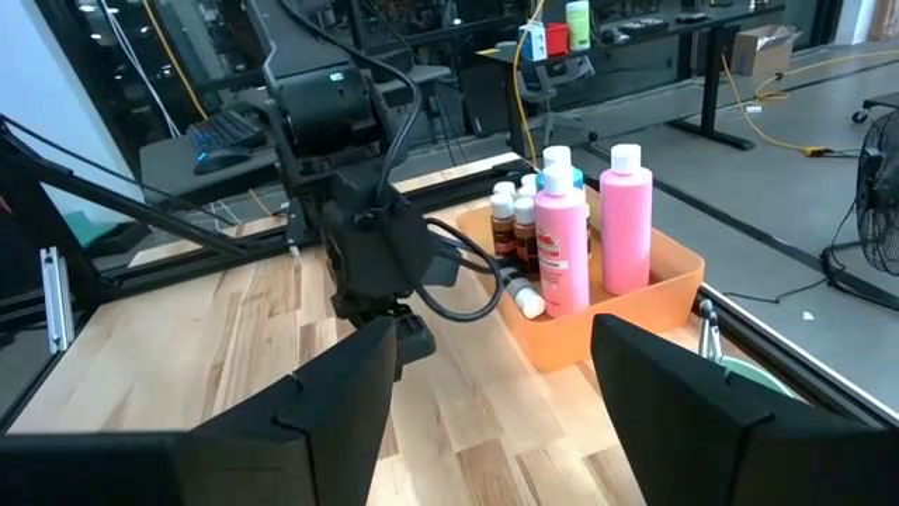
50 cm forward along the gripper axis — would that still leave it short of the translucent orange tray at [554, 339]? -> Nope
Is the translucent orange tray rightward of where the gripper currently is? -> Yep
